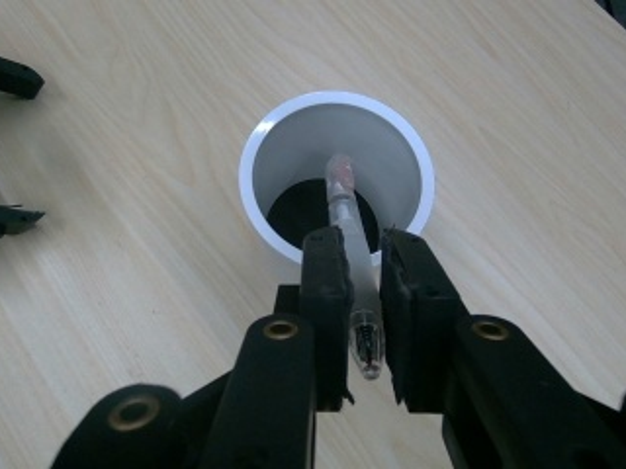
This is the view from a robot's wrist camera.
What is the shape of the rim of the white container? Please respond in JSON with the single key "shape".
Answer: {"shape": "round"}
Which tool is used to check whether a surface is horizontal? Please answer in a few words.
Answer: A spirit level
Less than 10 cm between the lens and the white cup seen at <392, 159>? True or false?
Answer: False.
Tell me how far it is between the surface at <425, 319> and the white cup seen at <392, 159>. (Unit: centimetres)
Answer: 15.4
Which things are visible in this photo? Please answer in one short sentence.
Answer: A black gripper, a clear pen-like object, a white cup, a wood-grain surface and some dark parts at the edges are visible.
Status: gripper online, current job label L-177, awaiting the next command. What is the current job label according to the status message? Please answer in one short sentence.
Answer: The current job label is L-177.
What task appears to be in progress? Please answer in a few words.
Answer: Placing or removing a pen-like object
